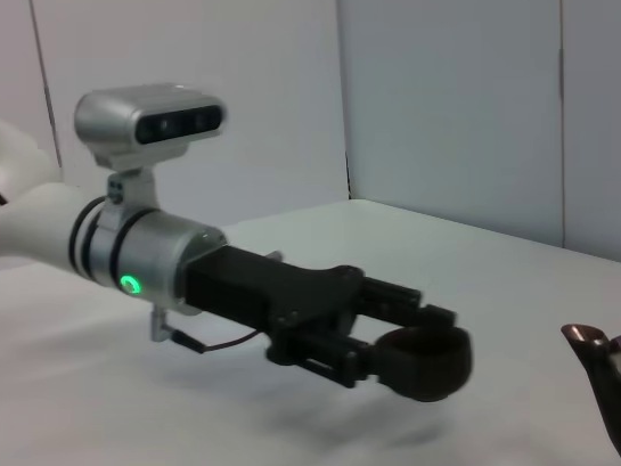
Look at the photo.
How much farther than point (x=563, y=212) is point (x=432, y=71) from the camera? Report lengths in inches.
4.5
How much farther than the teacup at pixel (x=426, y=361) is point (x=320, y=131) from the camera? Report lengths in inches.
25.8
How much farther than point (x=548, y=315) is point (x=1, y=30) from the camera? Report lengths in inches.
8.5
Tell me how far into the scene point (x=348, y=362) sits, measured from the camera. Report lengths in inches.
13.5
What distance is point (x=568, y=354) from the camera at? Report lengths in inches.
19.0
